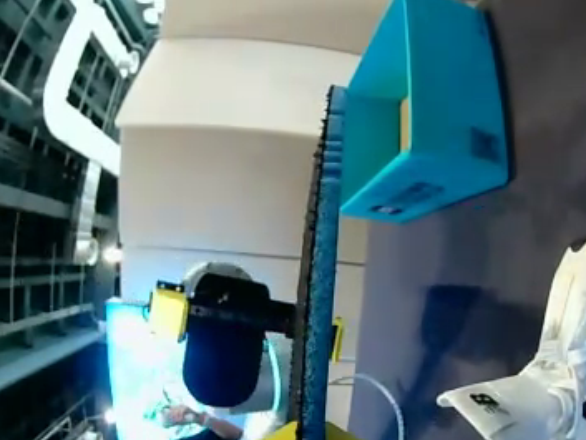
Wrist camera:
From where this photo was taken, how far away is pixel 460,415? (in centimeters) 38
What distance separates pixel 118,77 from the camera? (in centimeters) 718
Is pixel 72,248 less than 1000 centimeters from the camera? Yes.
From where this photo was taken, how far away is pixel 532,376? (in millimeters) 169
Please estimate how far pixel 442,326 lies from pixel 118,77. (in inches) 348
